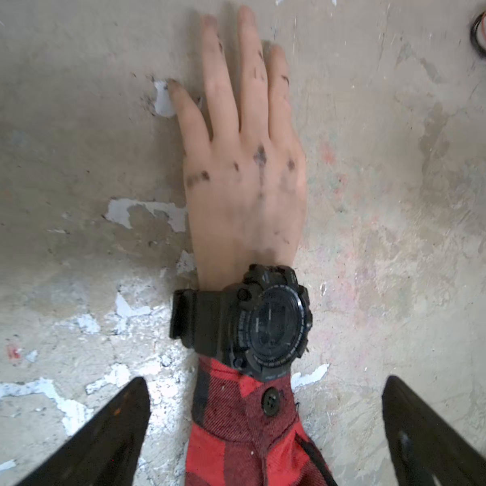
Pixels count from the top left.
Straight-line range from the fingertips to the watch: 0.041 m.
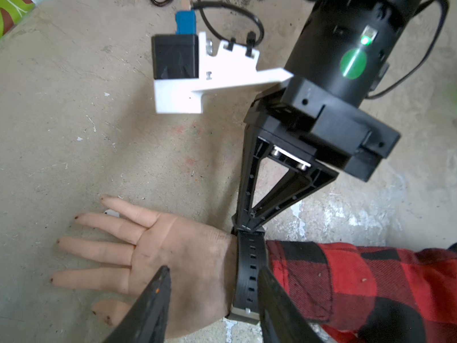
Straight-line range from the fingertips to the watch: 0.056 m.
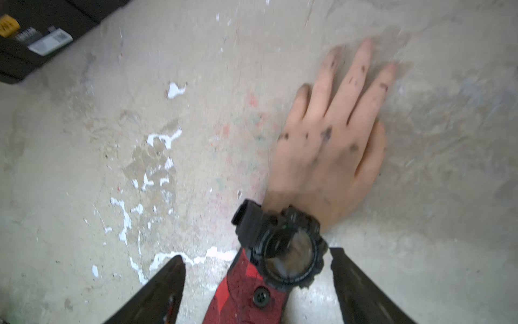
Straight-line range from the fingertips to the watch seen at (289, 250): 0.041 m.
